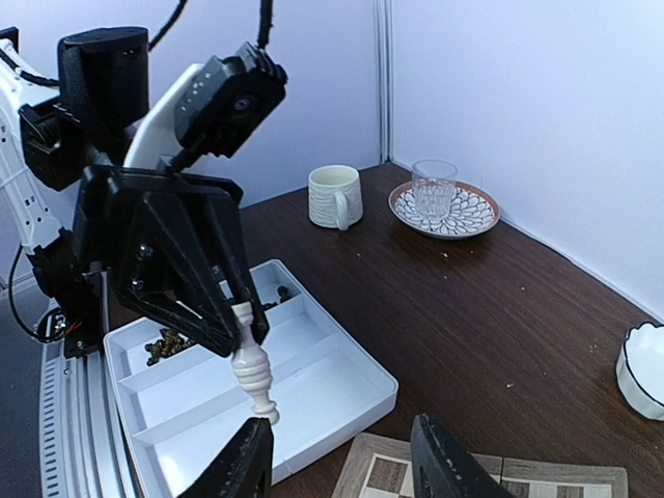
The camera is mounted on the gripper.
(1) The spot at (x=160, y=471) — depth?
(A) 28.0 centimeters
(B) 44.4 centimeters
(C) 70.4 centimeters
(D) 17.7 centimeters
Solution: (A)
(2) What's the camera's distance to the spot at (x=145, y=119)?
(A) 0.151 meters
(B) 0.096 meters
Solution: (A)
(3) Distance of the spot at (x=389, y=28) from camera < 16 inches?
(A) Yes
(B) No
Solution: (B)
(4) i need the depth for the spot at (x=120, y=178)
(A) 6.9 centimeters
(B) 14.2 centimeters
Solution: (B)
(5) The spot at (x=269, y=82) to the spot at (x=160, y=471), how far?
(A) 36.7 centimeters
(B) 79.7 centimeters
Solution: (A)
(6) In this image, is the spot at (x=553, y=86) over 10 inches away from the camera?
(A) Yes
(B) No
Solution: (A)
